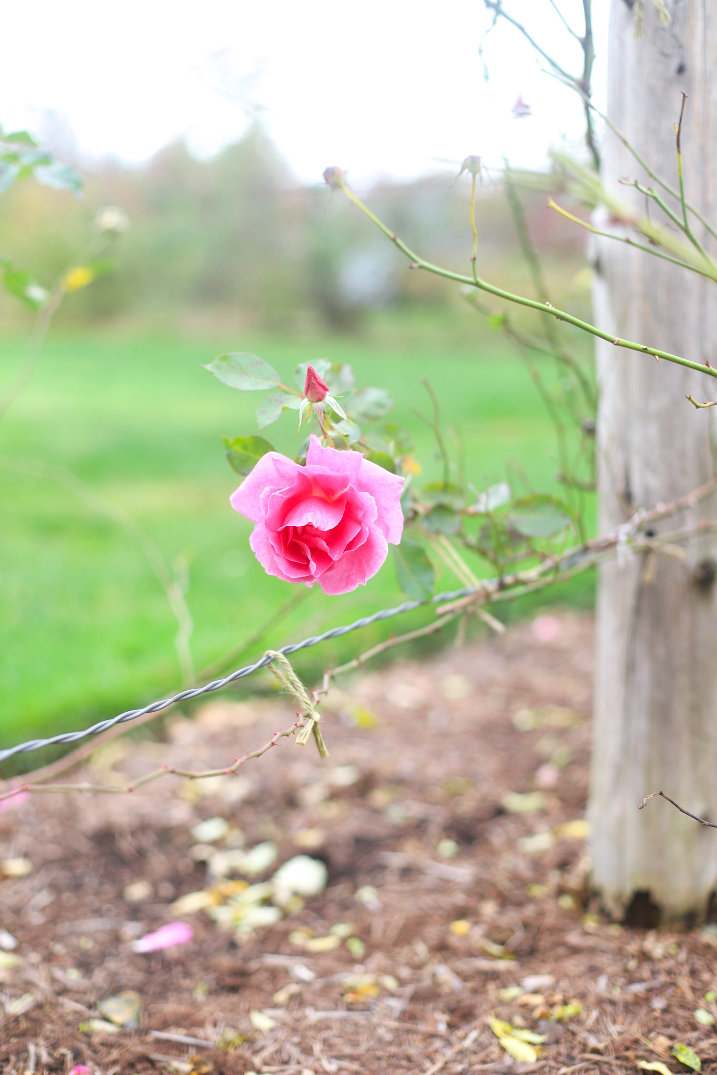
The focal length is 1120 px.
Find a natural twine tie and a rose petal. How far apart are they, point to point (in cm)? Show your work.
Natural twine tie: at (300, 698), depth ≈ 48.5 cm
Rose petal: at (384, 498), depth ≈ 46.6 cm
Difference across the image ≈ 9.3 cm
Depth difference = 48.5 - 46.6 = 1.9 cm
Straight-line distance = √(difference across the image² + depth difference²) = √(9.3² + 1.9²) = 9.5 cm
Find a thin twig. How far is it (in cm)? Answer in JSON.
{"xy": [437, 430], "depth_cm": 62.0}
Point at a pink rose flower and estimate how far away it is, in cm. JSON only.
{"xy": [321, 517], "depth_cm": 44.8}
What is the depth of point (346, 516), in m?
0.456
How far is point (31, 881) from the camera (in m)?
0.860
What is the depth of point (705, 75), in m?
0.635
